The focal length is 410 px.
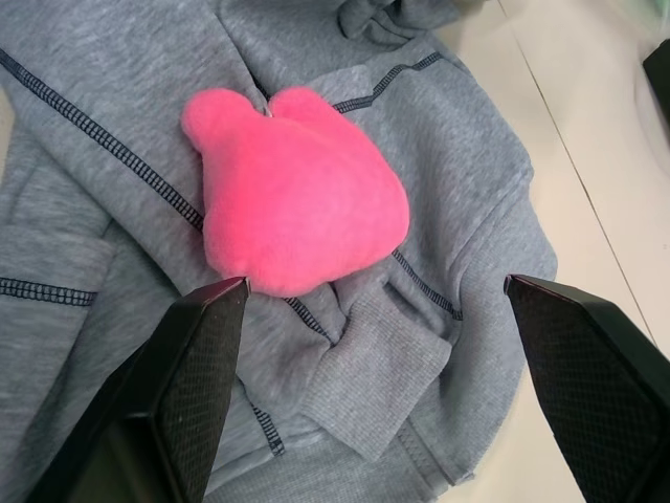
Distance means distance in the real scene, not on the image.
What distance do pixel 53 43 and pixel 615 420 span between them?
0.627 ft

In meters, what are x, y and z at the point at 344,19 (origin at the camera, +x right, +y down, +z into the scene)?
(0.008, -0.119, 0.212)

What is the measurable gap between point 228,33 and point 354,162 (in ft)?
0.295

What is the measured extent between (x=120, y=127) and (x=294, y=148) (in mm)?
63

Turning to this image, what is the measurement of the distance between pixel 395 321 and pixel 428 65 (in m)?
0.142

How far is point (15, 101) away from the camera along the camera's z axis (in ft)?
0.464

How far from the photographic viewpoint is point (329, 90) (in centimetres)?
19.5

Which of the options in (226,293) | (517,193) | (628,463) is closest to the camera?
(628,463)

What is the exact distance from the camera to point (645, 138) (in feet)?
1.237

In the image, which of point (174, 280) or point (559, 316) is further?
point (174, 280)

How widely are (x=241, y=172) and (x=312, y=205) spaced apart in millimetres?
24

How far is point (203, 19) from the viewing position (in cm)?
16.4

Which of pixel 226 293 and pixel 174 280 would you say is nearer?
pixel 226 293

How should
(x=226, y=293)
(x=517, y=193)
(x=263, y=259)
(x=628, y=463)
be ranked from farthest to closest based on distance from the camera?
(x=517, y=193) > (x=263, y=259) > (x=226, y=293) > (x=628, y=463)

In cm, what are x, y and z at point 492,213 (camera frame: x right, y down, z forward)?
(7.4, -1.7, 18.9)

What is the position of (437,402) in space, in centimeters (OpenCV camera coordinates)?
(4.7, 6.6, 18.0)

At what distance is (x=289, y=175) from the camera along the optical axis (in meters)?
0.126

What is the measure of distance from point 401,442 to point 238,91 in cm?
15.5

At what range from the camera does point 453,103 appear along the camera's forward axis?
209 millimetres

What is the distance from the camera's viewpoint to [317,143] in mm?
137

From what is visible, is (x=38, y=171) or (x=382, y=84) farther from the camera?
(x=382, y=84)

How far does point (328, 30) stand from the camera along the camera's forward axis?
213mm

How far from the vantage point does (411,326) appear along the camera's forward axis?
18.1 cm
